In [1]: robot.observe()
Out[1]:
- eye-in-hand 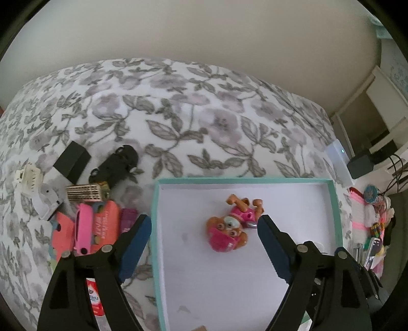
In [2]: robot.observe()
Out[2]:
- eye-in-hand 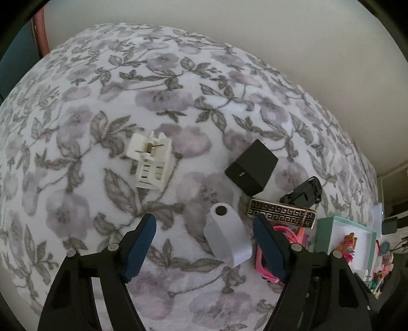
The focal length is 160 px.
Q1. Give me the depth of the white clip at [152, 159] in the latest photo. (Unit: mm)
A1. 119

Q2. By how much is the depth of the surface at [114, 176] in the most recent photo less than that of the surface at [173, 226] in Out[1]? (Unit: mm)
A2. 28

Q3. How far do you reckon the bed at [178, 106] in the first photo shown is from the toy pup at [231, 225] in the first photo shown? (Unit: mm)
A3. 190

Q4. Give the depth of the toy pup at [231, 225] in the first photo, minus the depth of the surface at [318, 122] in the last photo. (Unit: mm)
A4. -113

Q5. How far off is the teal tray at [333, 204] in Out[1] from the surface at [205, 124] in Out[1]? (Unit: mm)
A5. 265

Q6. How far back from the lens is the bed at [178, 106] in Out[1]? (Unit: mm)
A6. 230

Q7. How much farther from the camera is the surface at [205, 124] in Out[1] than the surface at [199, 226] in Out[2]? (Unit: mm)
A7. 88

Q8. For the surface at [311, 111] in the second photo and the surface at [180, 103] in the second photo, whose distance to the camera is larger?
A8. surface at [311, 111] in the second photo

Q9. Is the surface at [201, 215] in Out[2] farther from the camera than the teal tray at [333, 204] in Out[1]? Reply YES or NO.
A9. NO

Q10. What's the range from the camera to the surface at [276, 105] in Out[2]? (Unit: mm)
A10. 222

